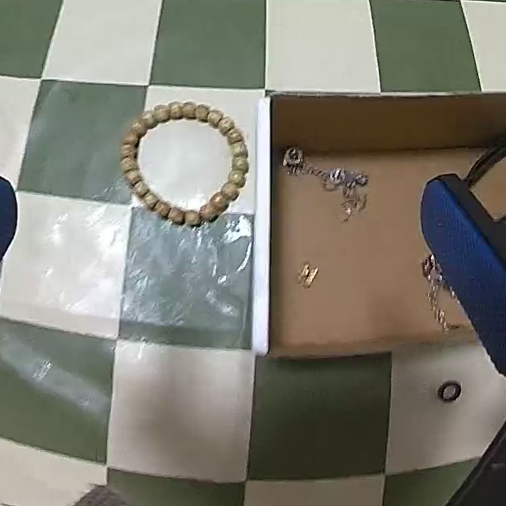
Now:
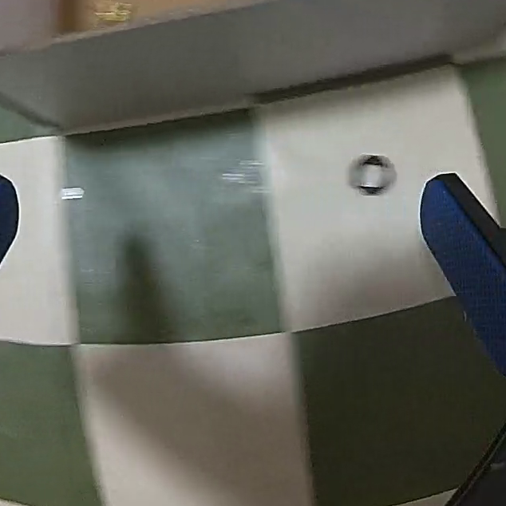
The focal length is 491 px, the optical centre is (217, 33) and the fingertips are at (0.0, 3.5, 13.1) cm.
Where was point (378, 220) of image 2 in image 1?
[447, 416]
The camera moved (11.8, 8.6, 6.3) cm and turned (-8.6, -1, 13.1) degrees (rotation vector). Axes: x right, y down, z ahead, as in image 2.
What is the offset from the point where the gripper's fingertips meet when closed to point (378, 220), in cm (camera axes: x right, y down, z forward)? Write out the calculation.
In image 1: (447, 416)
Lens distortion: too large to triangulate
Estimated depth ≈ 14.7 cm
Right of the camera ≈ 5.3 cm
Down from the camera ≈ 6.2 cm
Offset = (right, down, depth) - fingertips = (5.3, 6.2, 14.7) - (0.0, 3.5, 13.1) = (5.3, 2.7, 1.6) cm
Between the fingers? no
